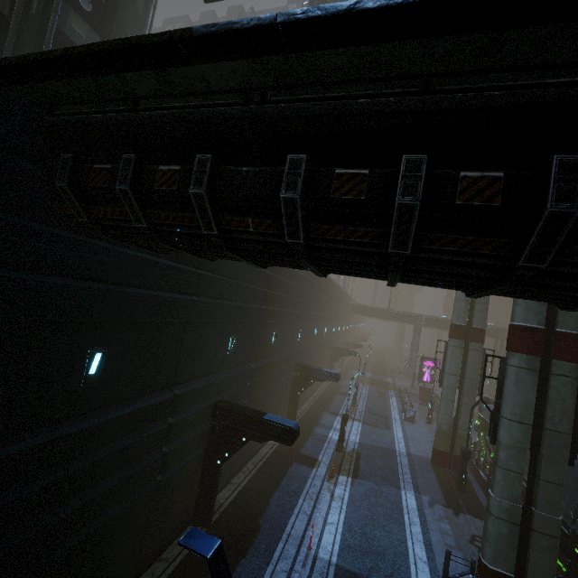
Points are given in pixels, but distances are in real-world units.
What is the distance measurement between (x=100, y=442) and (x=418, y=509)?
16.1m

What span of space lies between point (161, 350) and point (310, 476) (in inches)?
504

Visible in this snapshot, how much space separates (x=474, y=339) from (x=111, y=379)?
22.2 m

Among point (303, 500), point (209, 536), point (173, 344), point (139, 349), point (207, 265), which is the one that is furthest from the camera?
point (303, 500)

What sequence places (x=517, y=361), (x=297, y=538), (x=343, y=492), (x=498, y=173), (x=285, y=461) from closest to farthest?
(x=498, y=173) → (x=517, y=361) → (x=297, y=538) → (x=343, y=492) → (x=285, y=461)

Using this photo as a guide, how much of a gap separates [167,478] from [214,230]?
9541 millimetres

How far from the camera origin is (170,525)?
1065 centimetres

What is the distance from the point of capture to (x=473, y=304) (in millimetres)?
20750

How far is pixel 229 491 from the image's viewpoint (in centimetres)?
1405

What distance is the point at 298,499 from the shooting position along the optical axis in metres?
14.3

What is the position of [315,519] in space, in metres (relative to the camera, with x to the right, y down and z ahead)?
(1.21, 10.50, 13.16)

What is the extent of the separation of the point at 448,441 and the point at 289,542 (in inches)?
561

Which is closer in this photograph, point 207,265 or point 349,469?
point 207,265

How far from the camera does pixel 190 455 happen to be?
11008mm

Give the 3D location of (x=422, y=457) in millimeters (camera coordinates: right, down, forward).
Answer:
(9946, 12576, 21578)

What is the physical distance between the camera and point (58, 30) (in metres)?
13.2

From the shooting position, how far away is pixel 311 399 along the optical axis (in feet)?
101

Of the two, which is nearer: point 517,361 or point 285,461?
point 517,361

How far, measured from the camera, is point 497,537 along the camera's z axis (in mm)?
10656

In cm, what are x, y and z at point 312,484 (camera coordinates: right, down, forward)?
(126, 1070, 1581)

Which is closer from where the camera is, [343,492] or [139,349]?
[139,349]

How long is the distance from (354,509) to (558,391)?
10.5 m

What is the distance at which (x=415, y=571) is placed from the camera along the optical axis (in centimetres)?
1136
